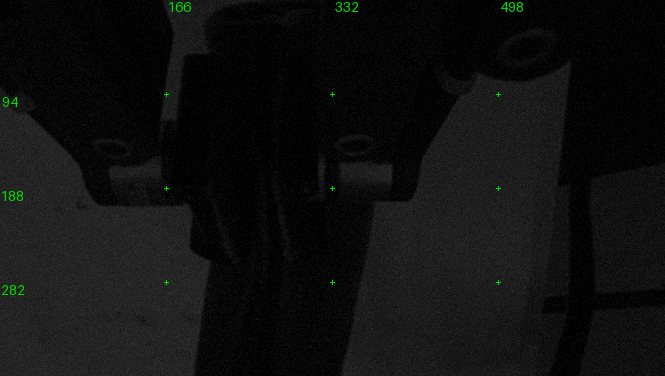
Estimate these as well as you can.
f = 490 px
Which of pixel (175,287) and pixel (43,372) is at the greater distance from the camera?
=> pixel (43,372)
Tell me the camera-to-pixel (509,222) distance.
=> 29.0 cm
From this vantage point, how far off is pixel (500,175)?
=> 26.6 cm
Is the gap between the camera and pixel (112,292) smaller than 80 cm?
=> yes
